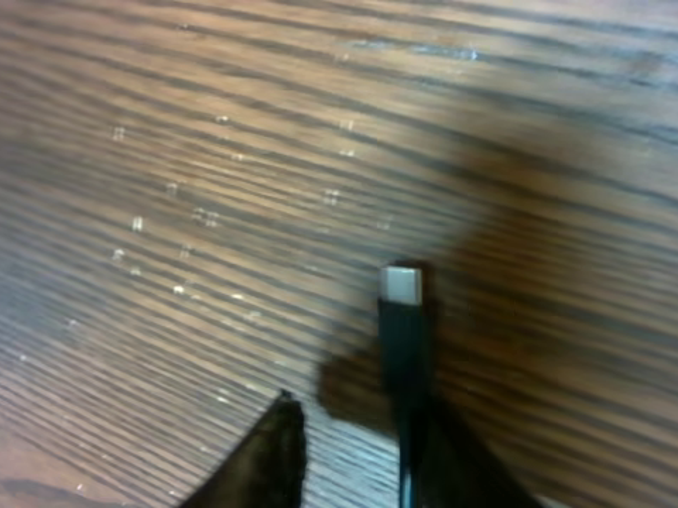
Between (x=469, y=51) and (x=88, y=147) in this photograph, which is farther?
(x=88, y=147)

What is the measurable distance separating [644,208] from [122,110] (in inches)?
4.67

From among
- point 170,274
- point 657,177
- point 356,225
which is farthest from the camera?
point 170,274

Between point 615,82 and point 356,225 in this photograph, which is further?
point 356,225

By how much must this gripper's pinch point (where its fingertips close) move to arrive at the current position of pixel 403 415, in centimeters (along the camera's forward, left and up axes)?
(0.5, -0.7, -0.1)

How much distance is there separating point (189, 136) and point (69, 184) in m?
0.041

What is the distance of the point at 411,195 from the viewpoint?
0.093m

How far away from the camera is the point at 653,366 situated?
8.1 cm

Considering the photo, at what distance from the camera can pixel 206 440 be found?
0.122m

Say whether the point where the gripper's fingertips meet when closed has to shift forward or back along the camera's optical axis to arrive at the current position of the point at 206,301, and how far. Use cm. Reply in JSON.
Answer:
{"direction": "forward", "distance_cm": 2.1}

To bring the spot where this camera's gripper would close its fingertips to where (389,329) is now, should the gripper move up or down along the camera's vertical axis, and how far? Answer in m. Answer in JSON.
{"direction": "up", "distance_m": 0.018}

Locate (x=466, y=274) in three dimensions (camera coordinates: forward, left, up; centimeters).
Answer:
(9.1, -2.6, -0.4)

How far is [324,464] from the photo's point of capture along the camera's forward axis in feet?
0.361

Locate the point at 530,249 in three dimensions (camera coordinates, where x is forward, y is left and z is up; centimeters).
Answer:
(8.6, -3.7, 0.1)

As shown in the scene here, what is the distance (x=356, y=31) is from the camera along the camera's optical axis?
93mm

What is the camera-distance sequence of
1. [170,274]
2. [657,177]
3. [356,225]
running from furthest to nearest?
[170,274]
[356,225]
[657,177]

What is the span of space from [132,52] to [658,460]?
145 mm

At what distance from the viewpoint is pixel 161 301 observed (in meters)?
0.121

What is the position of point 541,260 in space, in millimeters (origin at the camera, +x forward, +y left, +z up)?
(86, -39, -1)

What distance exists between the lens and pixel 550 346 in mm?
87

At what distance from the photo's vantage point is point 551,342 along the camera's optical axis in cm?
8.7

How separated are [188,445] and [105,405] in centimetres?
2.9

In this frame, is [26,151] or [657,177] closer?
[657,177]

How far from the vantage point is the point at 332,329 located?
10.4 centimetres

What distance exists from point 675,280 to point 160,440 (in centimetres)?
12.9

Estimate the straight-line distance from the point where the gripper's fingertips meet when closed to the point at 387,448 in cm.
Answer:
1.4

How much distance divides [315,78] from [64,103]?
2.81 inches
